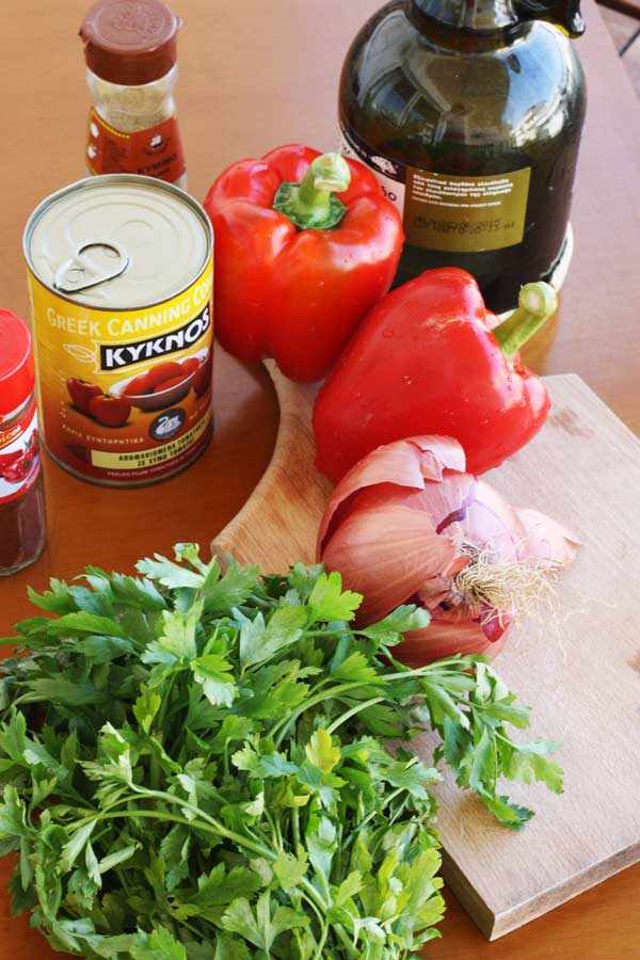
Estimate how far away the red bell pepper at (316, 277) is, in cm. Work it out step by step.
Opposite edges: (303, 146), (303, 382)
Real span: about 10.5 cm
Span in the image = 382 - 146 = 236 px
Focal length: about 2250 px
Distance from the camera = focal length * real span / span in the image = 2250 * 10.5 / 236 = 100.1 cm
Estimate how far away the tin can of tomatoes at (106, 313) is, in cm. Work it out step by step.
Opposite edges: (118, 175), (118, 488)
Real span: about 13.1 cm
Span in the image = 488 - 175 = 313 px
Distance from the camera = focal length * real span / span in the image = 2250 * 13.1 / 313 = 94.2 cm
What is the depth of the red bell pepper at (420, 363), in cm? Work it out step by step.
Opposite edges: (314, 401), (548, 401)
Real span: about 10.1 cm
Span in the image = 548 - 314 = 234 px
Distance from the camera = focal length * real span / span in the image = 2250 * 10.1 / 234 = 97.1 cm
